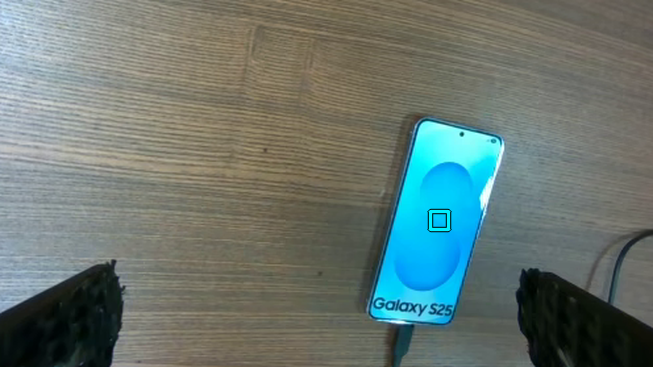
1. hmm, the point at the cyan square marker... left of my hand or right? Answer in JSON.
{"estimate": "right"}
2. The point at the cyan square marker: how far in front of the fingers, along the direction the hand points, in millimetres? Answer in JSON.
{"estimate_mm": 174}
